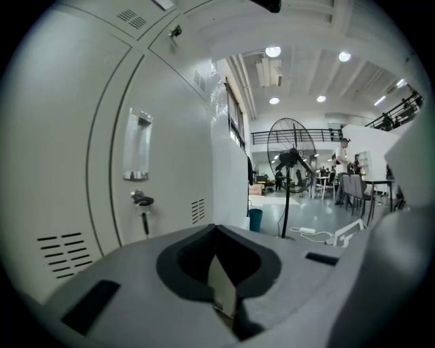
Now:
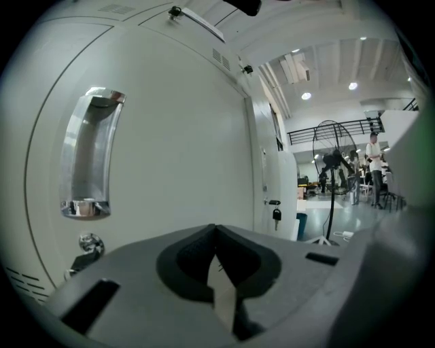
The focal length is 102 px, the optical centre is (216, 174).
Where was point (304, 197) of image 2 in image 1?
[263, 193]
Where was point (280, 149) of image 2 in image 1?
[242, 147]
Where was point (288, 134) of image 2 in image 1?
[252, 134]
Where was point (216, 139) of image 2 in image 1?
out of view
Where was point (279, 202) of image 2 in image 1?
[147, 203]
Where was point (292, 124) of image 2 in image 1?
[257, 125]
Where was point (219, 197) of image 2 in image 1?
out of view
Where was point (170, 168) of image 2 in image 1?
out of view
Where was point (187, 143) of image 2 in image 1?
out of view
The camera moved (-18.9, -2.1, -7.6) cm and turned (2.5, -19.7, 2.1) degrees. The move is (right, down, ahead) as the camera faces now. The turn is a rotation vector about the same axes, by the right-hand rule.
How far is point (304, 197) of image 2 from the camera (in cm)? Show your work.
In image 1: (263, 193)
Lens distortion: too large to triangulate
Depth ≈ 340.2 cm
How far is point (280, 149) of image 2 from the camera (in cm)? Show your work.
In image 1: (242, 147)
Lens distortion: too large to triangulate
Depth ≈ 435.7 cm
